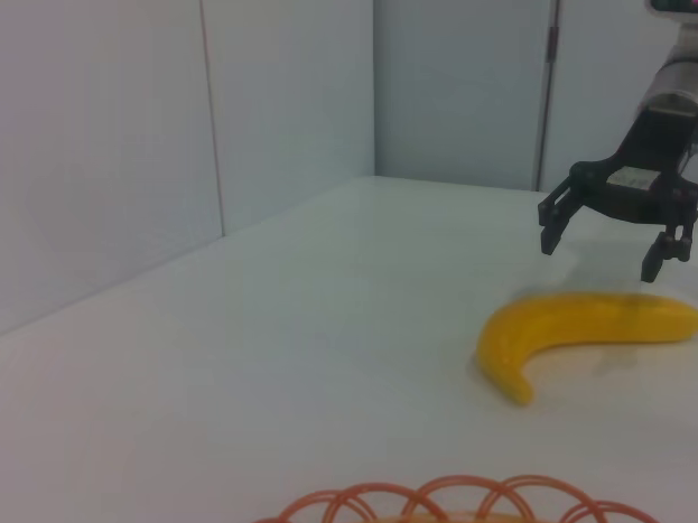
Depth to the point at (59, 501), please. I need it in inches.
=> 14.1
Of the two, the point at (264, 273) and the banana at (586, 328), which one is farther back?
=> point at (264, 273)
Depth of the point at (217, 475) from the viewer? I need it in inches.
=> 14.8
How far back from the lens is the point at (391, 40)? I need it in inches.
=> 42.2
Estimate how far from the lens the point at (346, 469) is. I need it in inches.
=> 15.0
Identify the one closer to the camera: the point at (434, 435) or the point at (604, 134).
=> point at (434, 435)
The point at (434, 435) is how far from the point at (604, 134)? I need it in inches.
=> 27.3
